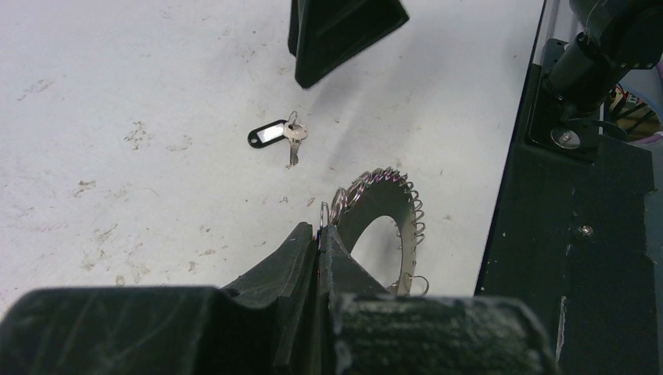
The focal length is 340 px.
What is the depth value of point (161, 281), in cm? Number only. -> 26.6
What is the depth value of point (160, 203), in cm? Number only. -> 30.2
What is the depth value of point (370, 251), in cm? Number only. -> 28.7
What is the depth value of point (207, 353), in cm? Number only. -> 3.6
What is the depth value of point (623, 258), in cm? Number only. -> 29.2
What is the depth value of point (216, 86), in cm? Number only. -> 38.2
